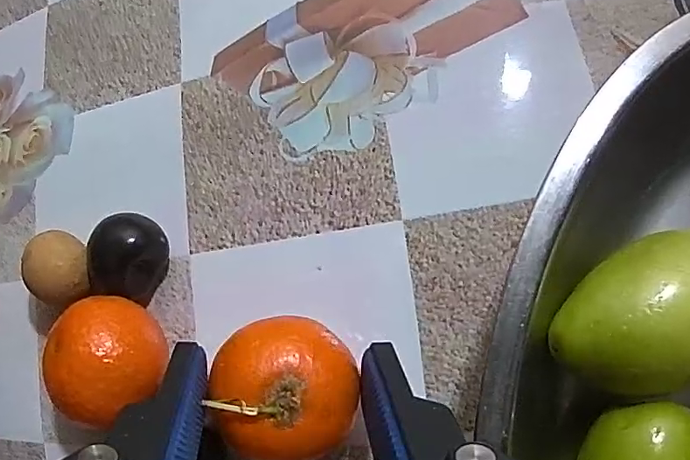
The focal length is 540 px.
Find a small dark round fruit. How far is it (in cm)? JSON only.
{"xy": [128, 248], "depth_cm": 15.4}
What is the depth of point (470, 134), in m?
0.15
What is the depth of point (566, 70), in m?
0.14
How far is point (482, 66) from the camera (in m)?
0.15
